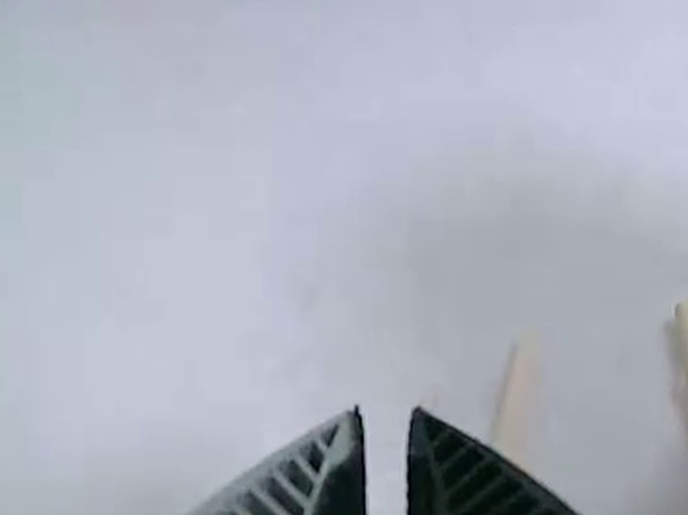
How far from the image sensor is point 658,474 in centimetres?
20.9

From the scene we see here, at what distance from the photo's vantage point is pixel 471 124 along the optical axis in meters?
0.29

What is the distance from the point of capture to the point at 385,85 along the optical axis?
30.7cm

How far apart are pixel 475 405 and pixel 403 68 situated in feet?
0.45

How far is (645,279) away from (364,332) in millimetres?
84

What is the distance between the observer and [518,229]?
0.26 metres

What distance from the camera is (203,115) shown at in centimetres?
31.8

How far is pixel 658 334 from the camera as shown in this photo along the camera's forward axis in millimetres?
230

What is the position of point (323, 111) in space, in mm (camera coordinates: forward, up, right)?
(306, 52, -7)

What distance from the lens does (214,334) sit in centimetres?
26.3

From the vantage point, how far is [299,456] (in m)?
0.11

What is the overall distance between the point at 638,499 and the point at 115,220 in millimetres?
192

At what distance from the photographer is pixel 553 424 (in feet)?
0.73

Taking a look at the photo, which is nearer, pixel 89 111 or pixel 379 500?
pixel 379 500

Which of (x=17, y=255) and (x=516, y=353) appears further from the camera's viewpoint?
(x=17, y=255)

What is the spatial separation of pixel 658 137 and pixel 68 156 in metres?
0.21

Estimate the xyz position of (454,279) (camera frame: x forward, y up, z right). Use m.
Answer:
(0.255, -0.007, 0.034)

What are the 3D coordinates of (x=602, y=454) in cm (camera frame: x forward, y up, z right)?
(21.5, -5.1, 6.7)

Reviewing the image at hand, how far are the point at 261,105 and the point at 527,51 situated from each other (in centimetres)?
9.9

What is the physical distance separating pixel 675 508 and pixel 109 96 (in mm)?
249

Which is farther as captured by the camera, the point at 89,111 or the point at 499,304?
the point at 89,111
